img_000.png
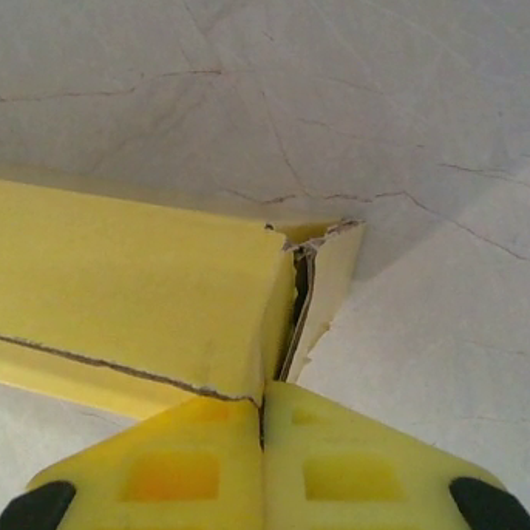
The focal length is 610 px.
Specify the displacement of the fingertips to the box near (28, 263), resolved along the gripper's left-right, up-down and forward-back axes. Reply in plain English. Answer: Using the gripper's own axes, the move from the fingertips to the box near (28, 263) is 3.7 cm to the left, 1.9 cm up and 1.3 cm forward.
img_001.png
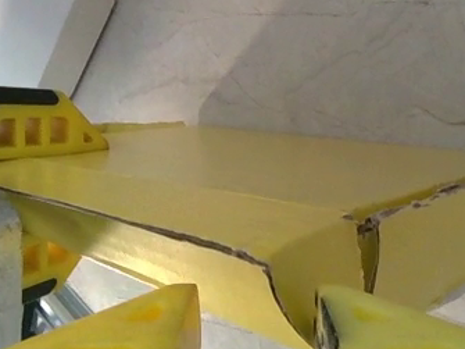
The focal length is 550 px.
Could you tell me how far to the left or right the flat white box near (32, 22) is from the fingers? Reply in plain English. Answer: The sideways correction needed to align the end effector with the flat white box near (32, 22) is 16.8 cm to the left.
